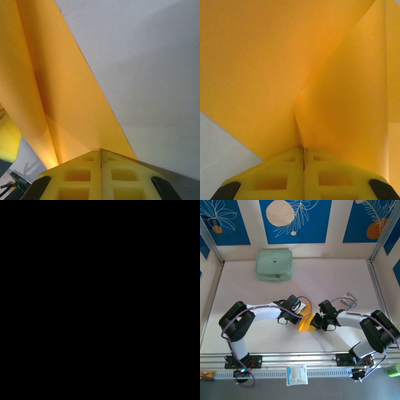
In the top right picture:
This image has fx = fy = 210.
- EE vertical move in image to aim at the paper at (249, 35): up
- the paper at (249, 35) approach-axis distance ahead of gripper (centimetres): 1.7
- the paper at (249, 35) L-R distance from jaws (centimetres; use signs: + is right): -2.4
